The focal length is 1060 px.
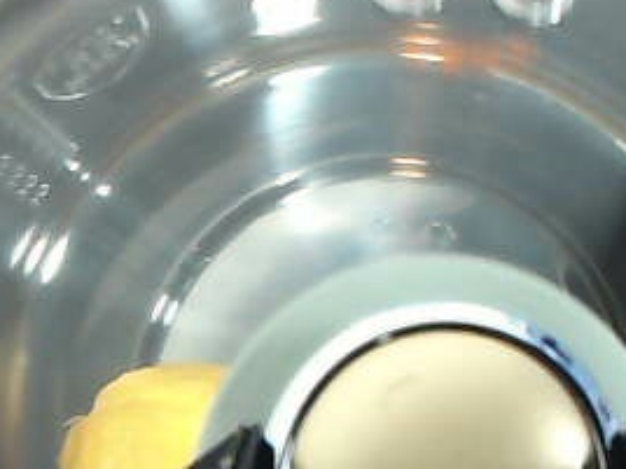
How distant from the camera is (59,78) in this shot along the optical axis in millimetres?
222

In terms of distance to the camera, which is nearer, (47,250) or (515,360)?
(515,360)

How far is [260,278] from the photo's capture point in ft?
0.95

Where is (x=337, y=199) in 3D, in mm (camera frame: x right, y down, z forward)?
(7, -9, 287)

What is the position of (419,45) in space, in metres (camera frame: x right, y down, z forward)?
(0.025, -0.044, 0.247)

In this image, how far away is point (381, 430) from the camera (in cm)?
11.8

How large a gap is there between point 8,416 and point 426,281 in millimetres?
149

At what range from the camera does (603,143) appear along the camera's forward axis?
26.0 cm

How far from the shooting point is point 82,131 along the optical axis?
0.23 meters

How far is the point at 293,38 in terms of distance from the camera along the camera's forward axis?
24.1 cm

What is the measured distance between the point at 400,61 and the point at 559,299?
0.14 metres

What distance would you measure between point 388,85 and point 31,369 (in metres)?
0.11

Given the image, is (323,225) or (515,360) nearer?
(515,360)

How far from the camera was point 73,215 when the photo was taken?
0.819ft

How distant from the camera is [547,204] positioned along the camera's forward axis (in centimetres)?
28.2

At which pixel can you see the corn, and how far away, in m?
(134, 435), 0.247 m

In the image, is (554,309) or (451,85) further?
(451,85)

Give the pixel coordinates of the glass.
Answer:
[381, 106]

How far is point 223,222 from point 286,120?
3.6 centimetres
